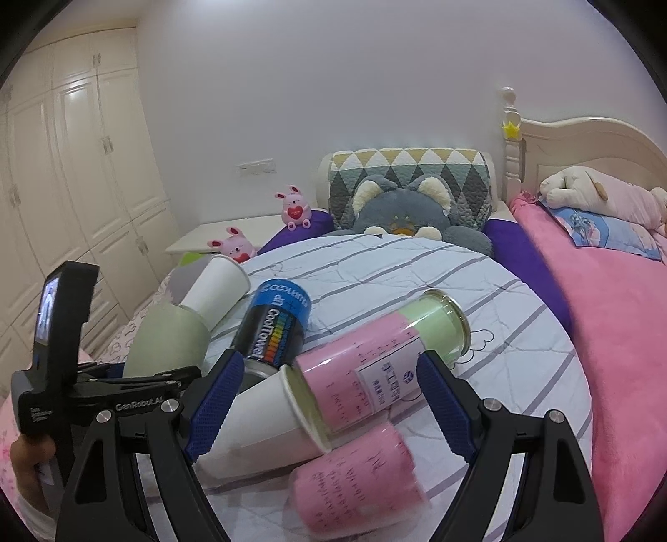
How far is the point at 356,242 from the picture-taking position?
44.4cm

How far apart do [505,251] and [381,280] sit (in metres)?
0.516

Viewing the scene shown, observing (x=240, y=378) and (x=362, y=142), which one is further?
(x=362, y=142)

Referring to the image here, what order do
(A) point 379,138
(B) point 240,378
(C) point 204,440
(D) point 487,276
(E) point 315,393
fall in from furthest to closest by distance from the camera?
(A) point 379,138, (D) point 487,276, (E) point 315,393, (B) point 240,378, (C) point 204,440

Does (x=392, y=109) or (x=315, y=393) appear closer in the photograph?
(x=315, y=393)

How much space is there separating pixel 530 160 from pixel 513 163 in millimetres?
89

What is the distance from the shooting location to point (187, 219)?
174.6cm

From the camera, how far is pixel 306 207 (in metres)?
0.942

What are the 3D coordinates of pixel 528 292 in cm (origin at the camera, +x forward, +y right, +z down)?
(26.5, 26.0, 0.9)

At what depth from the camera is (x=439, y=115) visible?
2.770ft

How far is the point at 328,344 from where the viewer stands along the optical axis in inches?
7.34

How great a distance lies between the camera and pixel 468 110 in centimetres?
77.7

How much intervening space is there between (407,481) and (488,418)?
6.1 centimetres

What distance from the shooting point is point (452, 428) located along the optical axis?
2.86 inches

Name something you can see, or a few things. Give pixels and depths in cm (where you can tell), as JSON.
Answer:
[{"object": "pink cup", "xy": [363, 480], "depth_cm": 10.0}, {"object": "pink blanket", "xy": [605, 313]}, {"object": "white paper cup", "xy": [267, 421], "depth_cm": 13.6}, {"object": "striped white quilt", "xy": [417, 267], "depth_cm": 35.1}, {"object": "grey plush", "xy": [400, 213], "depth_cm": 83.5}, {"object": "blue-and-black cup", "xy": [275, 325], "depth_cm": 22.1}]

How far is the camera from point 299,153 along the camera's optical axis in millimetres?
1182

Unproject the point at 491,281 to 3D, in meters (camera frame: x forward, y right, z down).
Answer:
(0.295, 0.215, -0.006)

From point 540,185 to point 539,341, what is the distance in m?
1.065
